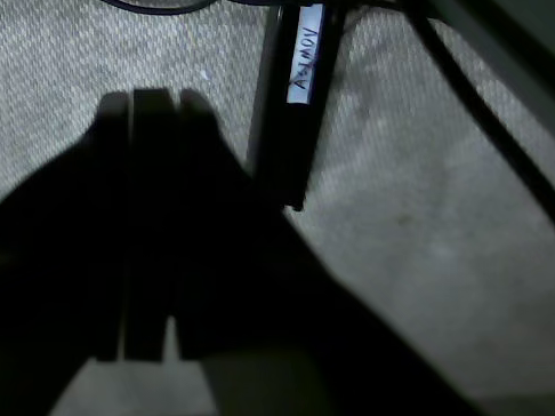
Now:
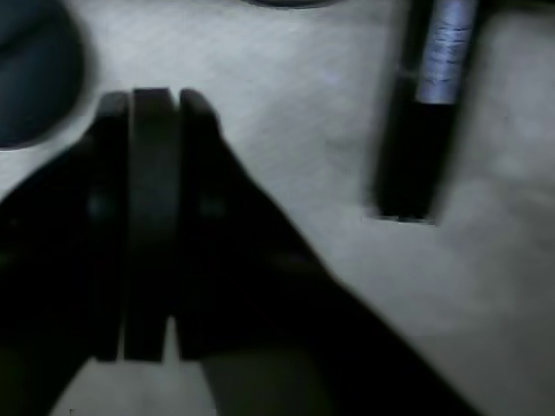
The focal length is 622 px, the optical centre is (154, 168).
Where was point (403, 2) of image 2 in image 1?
[271, 10]
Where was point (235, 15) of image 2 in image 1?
[109, 20]
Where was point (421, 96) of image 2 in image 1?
[291, 96]
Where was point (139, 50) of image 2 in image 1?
[23, 56]
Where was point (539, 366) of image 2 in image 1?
[405, 326]
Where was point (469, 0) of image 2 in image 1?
[323, 9]
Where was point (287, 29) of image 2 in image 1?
[160, 33]
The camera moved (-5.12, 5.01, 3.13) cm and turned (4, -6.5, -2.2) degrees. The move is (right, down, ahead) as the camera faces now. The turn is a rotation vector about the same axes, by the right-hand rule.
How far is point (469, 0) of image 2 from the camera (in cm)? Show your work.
In image 1: (323, 9)
Lens distortion: small
With the camera's turn undone = (323, 9) rotated by (-4, 6.5, 2.2) degrees = (404, 57)
Disparity in x = 404 - 469 = -65 px
Pixels from centre = 404 - 154 = 250 px
Depth = (focal length · move right - pixels from centre · move ahead) / disparity = (622 · (-5.12) - 250 · 3.13) / (-65) = (-3184.64 - 782.5) / (-65) = -3967.14 / (-65) = 61.0 cm
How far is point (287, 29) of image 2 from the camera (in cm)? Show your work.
In image 1: (160, 33)
Lens distortion: small
With the camera's turn undone = (160, 33) rotated by (-4, 6.5, 2.2) degrees = (235, 79)
Disparity in x = 235 - 287 = -52 px
Pixels from centre = 235 - 154 = 81 px
Depth = (focal length · move right - pixels from centre · move ahead) / disparity = (622 · (-5.12) - 81 · 3.13) / (-52) = (-3184.64 - 253.53) / (-52) = -3438.17 / (-52) = 66.1 cm
